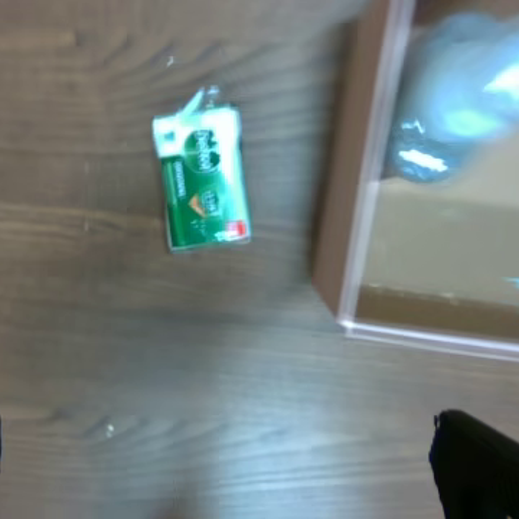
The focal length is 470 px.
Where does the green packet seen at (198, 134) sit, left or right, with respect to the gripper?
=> The answer is left.
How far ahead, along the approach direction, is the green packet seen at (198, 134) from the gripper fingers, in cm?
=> 23.6 centimetres.
